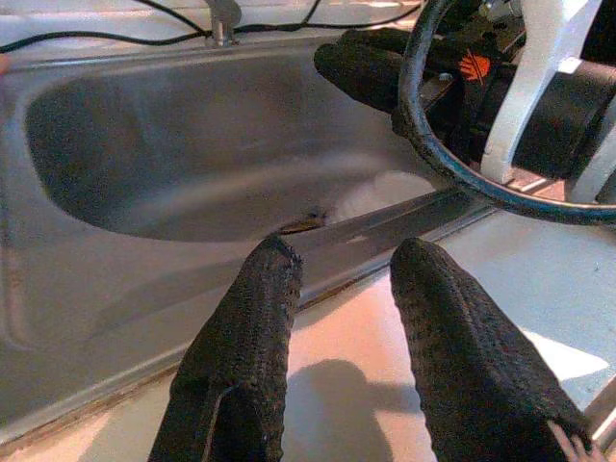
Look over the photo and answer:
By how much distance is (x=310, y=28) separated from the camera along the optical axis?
1.884 feet

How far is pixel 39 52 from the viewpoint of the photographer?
421 mm

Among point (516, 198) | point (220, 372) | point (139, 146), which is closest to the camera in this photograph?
point (220, 372)

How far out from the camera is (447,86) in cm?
14.6

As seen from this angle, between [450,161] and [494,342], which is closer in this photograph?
[494,342]

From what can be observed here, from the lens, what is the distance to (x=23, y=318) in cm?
12.4

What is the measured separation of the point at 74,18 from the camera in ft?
1.428

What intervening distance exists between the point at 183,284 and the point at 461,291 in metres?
0.093

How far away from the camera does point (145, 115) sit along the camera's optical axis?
0.438 meters

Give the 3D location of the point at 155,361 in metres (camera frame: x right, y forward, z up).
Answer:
(-0.042, 0.107, -0.036)

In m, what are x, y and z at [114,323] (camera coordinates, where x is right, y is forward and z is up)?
(-0.059, 0.118, -0.028)

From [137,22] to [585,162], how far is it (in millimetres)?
498

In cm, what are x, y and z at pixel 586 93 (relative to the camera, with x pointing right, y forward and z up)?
(9.2, 12.9, 4.5)

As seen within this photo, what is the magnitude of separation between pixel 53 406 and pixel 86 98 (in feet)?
1.198

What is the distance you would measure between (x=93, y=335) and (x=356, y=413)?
3.09 inches

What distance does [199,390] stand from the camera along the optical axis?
6.1 centimetres

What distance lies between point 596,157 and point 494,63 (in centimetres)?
4.9

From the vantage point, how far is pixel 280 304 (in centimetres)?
7.5

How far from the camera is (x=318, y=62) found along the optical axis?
206 mm

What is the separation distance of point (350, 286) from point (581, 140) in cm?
9.4

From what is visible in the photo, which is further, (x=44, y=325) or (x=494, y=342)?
(x=44, y=325)

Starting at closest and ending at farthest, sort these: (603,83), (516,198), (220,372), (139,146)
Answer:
1. (220,372)
2. (516,198)
3. (603,83)
4. (139,146)

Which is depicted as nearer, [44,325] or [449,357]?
[449,357]
